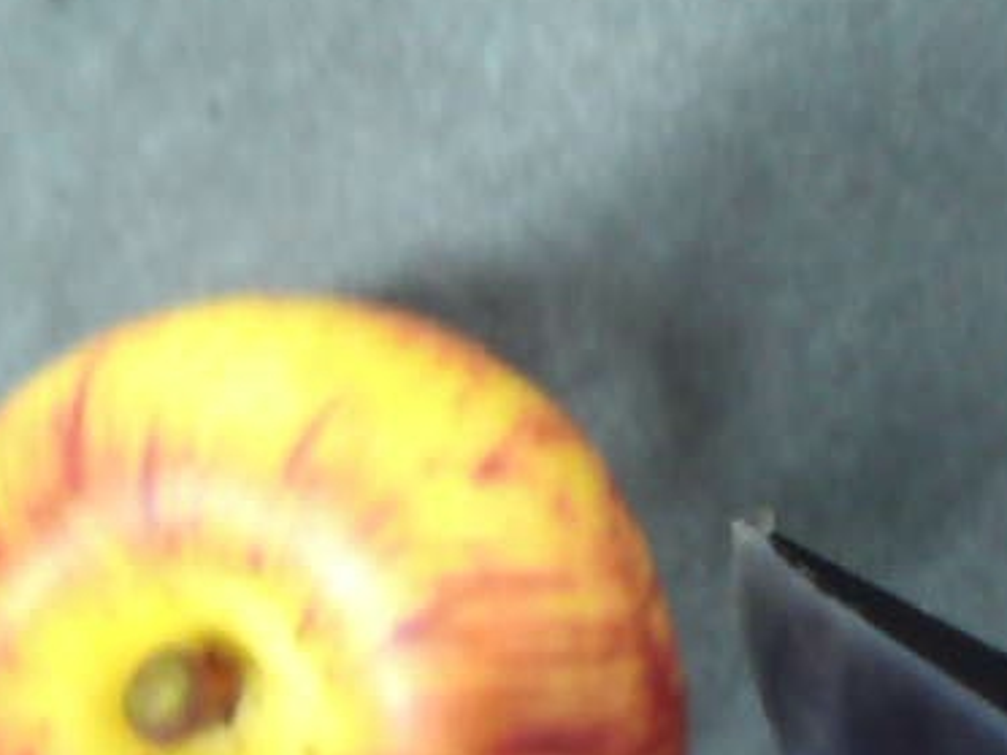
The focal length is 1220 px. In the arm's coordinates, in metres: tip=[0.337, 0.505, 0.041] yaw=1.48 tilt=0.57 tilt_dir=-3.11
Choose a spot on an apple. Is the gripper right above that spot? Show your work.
Apple: pixel (261, 637)
Where the gripper would land: (331, 559)
Error right in the image ≈ -0.002 m
Error up in the image ≈ -0.006 m
Image right, in the arm's axes = (cos(yaw), sin(yaw)) = (cos(1.48), sin(1.48)) = (0.091, 0.996)
Image up, in the arm's axes = (-sin(yaw), cos(yaw)) = (-0.996, 0.091)
Move = error right × image right + error up × image up = -0.002 × (0.091, 0.996) + (-0.006) × (-0.996, 0.091) = (0.006, -0.003) m
Target = tip + move = (0.337, 0.505) + (0.006, -0.003) = (0.343, 0.502) m
Length of the move = √(0.006² + (-0.003)²) = 0.007 m
Lined up (within 0.02 m)? 0.007 < 0.02, so yes
